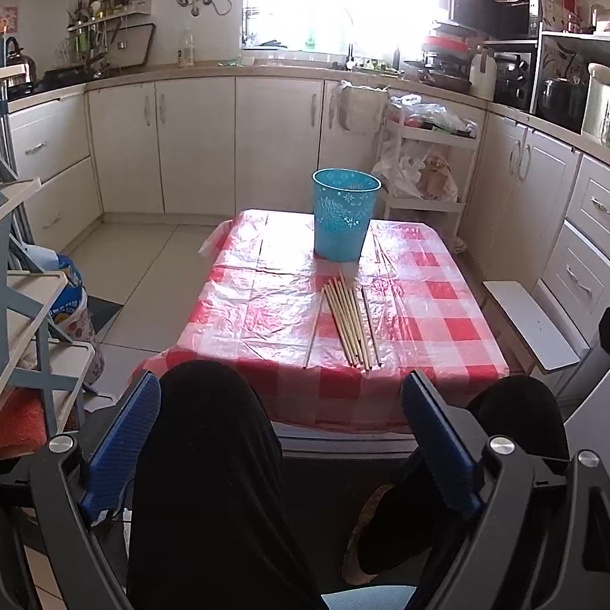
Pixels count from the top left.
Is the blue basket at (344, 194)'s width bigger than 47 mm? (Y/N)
Y
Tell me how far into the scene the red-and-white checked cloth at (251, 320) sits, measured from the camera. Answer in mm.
522 mm.
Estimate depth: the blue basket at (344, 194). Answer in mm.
Close to 590 mm.
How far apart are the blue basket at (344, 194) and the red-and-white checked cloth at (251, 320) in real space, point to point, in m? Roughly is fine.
Estimated: 0.27 m.
